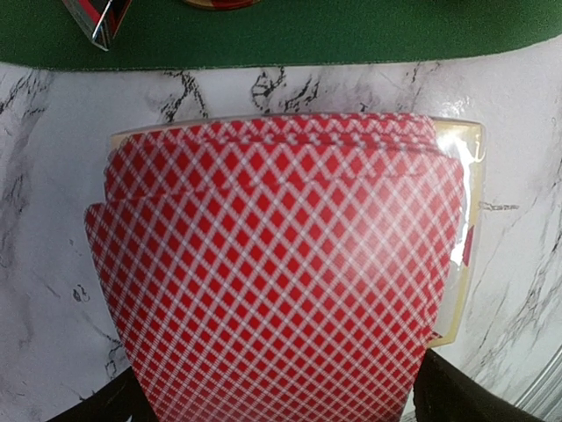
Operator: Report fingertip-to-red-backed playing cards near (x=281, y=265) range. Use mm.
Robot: 63
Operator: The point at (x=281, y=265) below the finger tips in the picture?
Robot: no
